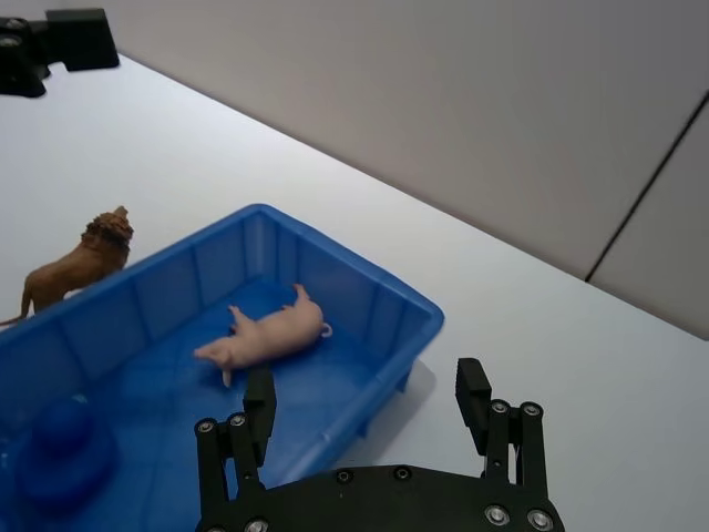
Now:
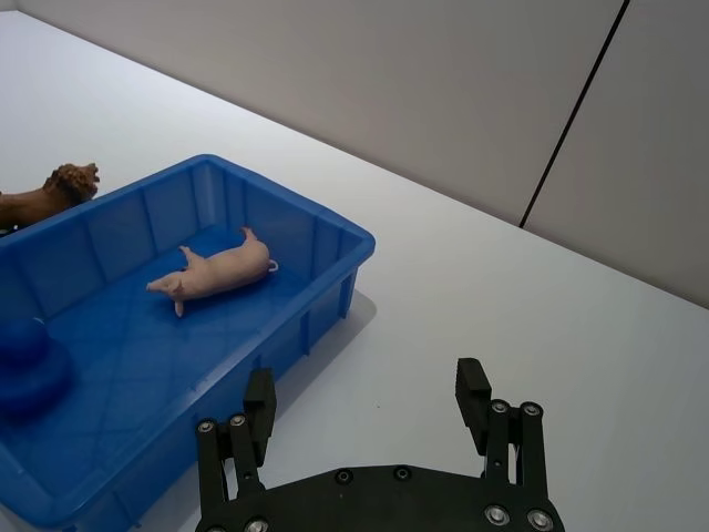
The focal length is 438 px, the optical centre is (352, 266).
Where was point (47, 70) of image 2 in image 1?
[95, 93]
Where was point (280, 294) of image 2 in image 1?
[333, 359]
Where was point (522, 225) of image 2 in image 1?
[588, 279]
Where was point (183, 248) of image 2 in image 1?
[232, 308]
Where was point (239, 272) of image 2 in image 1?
[291, 337]
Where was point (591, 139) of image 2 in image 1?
[678, 197]
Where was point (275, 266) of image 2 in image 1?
[328, 330]
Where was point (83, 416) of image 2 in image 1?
[125, 506]
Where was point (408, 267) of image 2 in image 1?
[468, 329]
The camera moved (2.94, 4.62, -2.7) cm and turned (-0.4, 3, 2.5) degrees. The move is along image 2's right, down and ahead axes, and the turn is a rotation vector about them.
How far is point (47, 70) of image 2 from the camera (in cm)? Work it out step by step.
Same point in image 1: (95, 93)
Lens distortion: small
With the camera's turn undone = (95, 93) rotated by (0.4, -3, -2.5) degrees = (55, 96)
Parallax in y = 96 - 70 = 26 px
Pixels from centre = 96 - 266 = -170 px
Depth = (focal length * move down - pixels from centre * move ahead) / parallax = (438 * 4.62 - (-170) * (-2.7)) / 26 = (2023.56 - 459) / 26 = 1564.56 / 26 = 60.2 cm
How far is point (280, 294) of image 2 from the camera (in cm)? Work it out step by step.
Same point in image 1: (333, 359)
Lens distortion: small
With the camera's turn undone = (333, 359) rotated by (0.4, -3, -2.5) degrees = (314, 357)
Parallax in y = 357 - 294 = 63 px
Pixels from centre = 357 - 266 = 91 px
Depth = (focal length * move down - pixels from centre * move ahead) / parallax = (438 * 4.62 - 91 * (-2.7)) / 63 = (2023.56 - (-245.7)) / 63 = 2269.26 / 63 = 36.0 cm
